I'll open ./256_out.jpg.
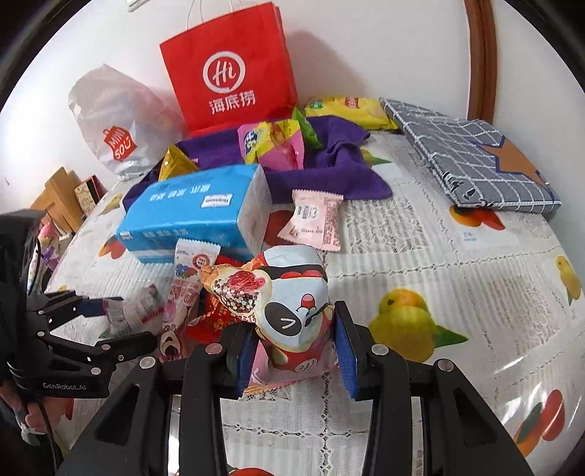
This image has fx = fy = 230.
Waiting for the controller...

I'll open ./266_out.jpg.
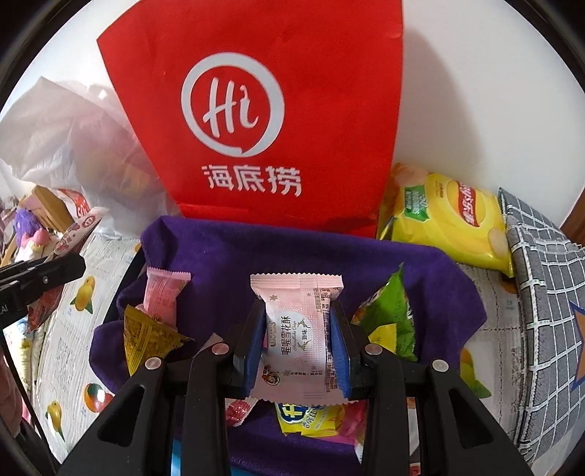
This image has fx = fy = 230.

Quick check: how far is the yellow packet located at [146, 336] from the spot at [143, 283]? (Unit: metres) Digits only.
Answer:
0.096
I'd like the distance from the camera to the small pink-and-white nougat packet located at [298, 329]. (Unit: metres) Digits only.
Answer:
0.104
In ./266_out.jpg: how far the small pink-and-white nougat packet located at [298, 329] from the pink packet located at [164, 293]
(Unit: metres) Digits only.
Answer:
0.164
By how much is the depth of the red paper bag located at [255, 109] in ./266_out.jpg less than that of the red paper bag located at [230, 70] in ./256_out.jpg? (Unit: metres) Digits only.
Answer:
0.165
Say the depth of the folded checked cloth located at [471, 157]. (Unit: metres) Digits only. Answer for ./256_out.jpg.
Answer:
0.245
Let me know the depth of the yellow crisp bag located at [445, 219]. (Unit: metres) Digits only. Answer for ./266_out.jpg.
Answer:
0.192
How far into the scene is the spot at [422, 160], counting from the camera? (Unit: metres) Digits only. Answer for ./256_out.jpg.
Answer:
0.278
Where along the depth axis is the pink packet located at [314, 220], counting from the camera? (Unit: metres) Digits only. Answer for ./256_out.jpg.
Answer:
0.200
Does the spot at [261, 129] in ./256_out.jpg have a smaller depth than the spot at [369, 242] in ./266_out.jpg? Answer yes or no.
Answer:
no
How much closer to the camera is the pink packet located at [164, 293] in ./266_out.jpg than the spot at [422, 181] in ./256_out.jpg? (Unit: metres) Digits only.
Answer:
0.045
